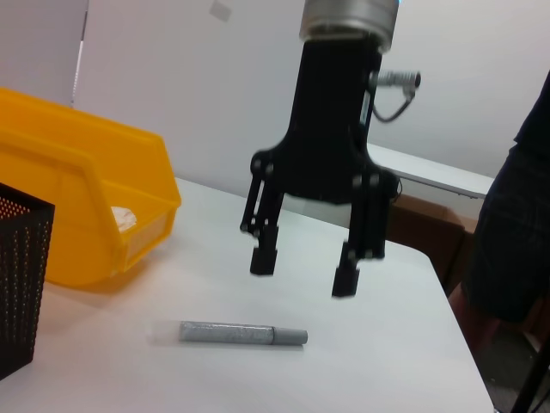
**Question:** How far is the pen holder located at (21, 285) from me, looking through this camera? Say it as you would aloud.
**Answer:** thirty centimetres

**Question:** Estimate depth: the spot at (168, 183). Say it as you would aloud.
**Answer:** fifty-two centimetres

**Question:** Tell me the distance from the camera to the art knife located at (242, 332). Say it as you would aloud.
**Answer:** forty-two centimetres

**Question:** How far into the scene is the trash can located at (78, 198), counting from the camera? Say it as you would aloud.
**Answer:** forty centimetres

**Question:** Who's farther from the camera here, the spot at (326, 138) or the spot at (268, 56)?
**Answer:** the spot at (268, 56)

